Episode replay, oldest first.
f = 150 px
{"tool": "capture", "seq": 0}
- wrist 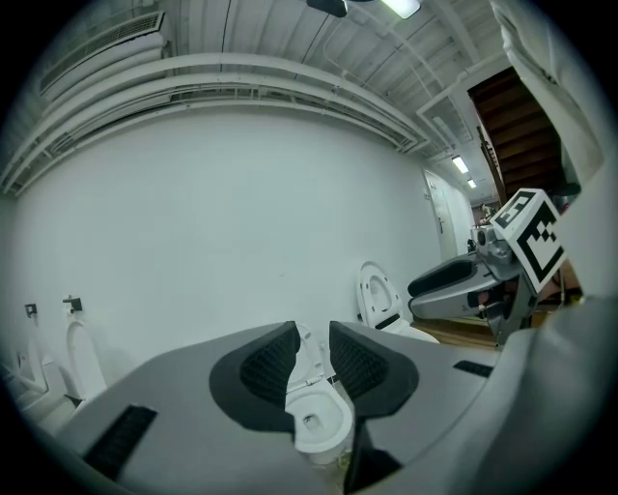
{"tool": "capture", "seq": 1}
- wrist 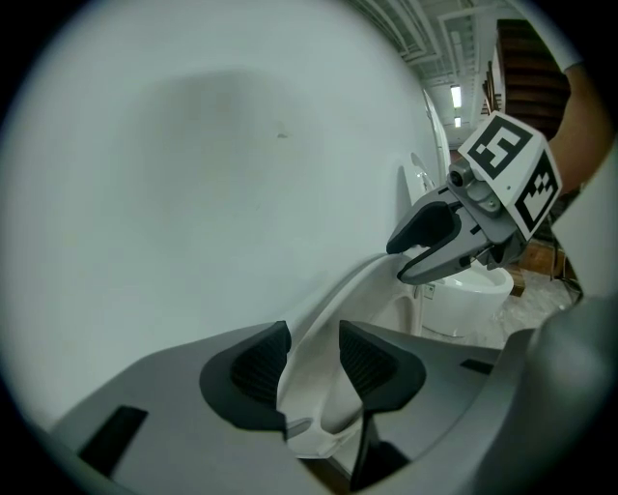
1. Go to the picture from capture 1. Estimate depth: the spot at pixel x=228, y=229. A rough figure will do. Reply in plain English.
In camera coordinates, the spot at pixel x=228, y=229 has a depth of 25 centimetres.
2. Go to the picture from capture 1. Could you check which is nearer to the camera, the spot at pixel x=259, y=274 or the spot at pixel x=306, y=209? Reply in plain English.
Comparing the spot at pixel x=259, y=274 with the spot at pixel x=306, y=209, the nearer to the camera is the spot at pixel x=259, y=274.
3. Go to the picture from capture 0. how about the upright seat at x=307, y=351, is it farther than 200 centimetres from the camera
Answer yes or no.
No.
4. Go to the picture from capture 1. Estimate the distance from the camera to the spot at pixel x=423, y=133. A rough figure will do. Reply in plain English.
The range from the camera to the spot at pixel x=423, y=133 is 108 centimetres.
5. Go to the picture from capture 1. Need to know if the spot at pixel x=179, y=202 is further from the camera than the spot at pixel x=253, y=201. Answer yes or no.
No.
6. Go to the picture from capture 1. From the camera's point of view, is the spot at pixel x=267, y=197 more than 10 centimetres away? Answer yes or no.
Yes.
